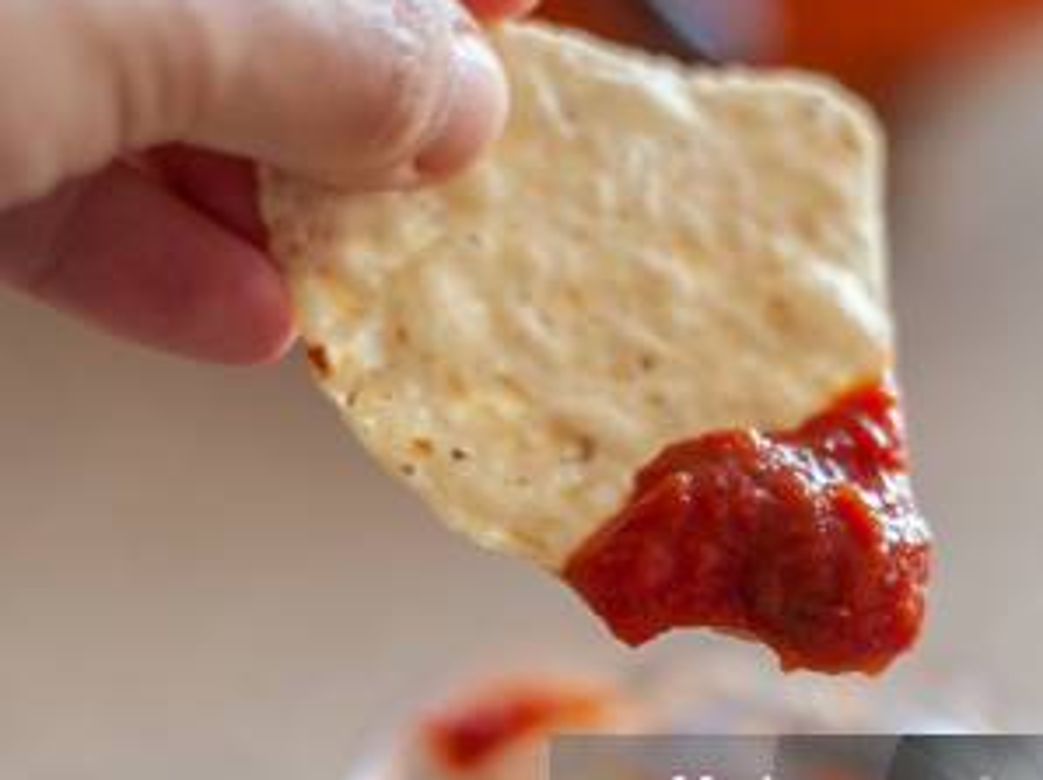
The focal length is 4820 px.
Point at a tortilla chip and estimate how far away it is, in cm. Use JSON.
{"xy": [600, 285], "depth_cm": 43.1}
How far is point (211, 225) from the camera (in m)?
0.452
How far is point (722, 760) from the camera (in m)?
0.489
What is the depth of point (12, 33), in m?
0.351
